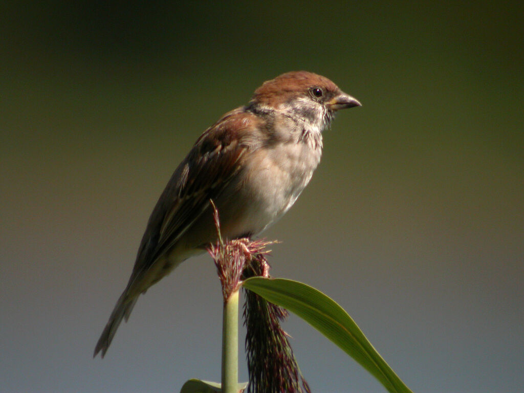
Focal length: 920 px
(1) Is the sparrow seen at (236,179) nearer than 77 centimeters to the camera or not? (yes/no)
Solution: yes
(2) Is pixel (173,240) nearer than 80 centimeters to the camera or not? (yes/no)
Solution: yes
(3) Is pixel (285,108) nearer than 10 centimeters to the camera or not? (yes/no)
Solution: no
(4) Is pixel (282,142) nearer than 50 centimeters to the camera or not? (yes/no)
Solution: yes
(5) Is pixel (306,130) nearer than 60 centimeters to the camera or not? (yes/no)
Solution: yes
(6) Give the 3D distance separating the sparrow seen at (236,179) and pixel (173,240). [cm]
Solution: 3.1
